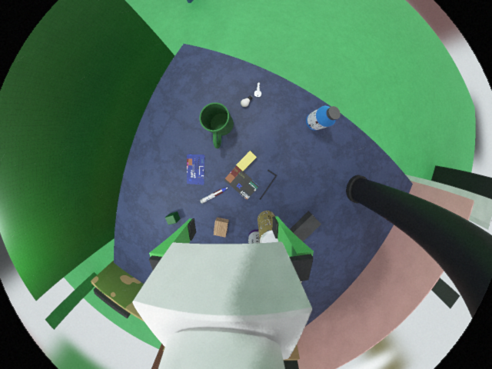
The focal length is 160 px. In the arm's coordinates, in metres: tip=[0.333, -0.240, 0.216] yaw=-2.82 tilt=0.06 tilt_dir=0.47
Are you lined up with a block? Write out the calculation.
Block: at (246, 161)
Where the gripper would land: (243, 180)
Offset right in the picture ≈ 0.009 m
Offset up in the picture ≈ 0.054 m
Picture right, in the arm's axes = (cos(yaw), sin(yaw)) = (cos(-2.82), sin(-2.82)) = (-0.949, -0.316)
Picture up, in the arm's axes = (-sin(yaw), cos(yaw)) = (0.316, -0.949)
Move = offset right * picture right + offset up * picture up = 0.009 * (-0.949, -0.316) + 0.054 * (0.316, -0.949) = (0.009, -0.054) m
New position = tip + move = (0.333, -0.240) + (0.009, -0.054) = (0.342, -0.294) m
Distance to move = sqrt(0.009^2 + (-0.054)^2) = 0.055 m
Lined up (within 0.02 m)? 0.055 >= 0.02, so no
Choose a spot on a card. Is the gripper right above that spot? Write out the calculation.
Card: at (241, 182)
Where the gripper would land: (243, 180)
Offset right in the picture ≈ -0.004 m
Offset up in the picture ≈ -0.007 m
Picture right, in the arm's axes = (cos(yaw), sin(yaw)) = (cos(-2.82), sin(-2.82)) = (-0.949, -0.316)
Picture up, in the arm's axes = (-sin(yaw), cos(yaw)) = (0.316, -0.949)
Move = offset right * picture right + offset up * picture up = -0.004 * (-0.949, -0.316) + (-0.007) * (0.316, -0.949) = (0.002, 0.008) m
New position = tip + move = (0.333, -0.240) + (0.002, 0.008) = (0.335, -0.232) m
Distance to move = sqrt(0.002^2 + 0.008^2) = 0.008 m
Lined up (within 0.02 m)? 0.008 < 0.02, so yes
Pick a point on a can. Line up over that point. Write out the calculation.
Can: at (266, 227)
Where the gripper would land: (243, 180)
Offset right in the picture ≈ 0.055 m
Offset up in the picture ≈ -0.092 m
Picture right, in the arm's axes = (cos(yaw), sin(yaw)) = (cos(-2.82), sin(-2.82)) = (-0.949, -0.316)
Picture up, in the arm's axes = (-sin(yaw), cos(yaw)) = (0.316, -0.949)
Move = offset right * picture right + offset up * picture up = 0.055 * (-0.949, -0.316) + (-0.092) * (0.316, -0.949) = (-0.081, 0.070) m
New position = tip + move = (0.333, -0.240) + (-0.081, 0.070) = (0.252, -0.170) m
Distance to move = sqrt((-0.081)^2 + 0.070^2) = 0.107 m
Lined up already (within 0.02 m)? 0.107 >= 0.02, so no
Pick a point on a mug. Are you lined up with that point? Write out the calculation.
Mug: at (216, 121)
Where the gripper would land: (243, 180)
Offset right in the picture ≈ -0.071 m
Offset up in the picture ≈ 0.164 m
Picture right, in the arm's axes = (cos(yaw), sin(yaw)) = (cos(-2.82), sin(-2.82)) = (-0.949, -0.316)
Picture up, in the arm's axes = (-sin(yaw), cos(yaw)) = (0.316, -0.949)
Move = offset right * picture right + offset up * picture up = -0.071 * (-0.949, -0.316) + 0.164 * (0.316, -0.949) = (0.119, -0.133) m
New position = tip + move = (0.333, -0.240) + (0.119, -0.133) = (0.452, -0.373) m
Distance to move = sqrt(0.119^2 + (-0.133)^2) = 0.178 m
Lined up (within 0.02 m)? 0.178 >= 0.02, so no
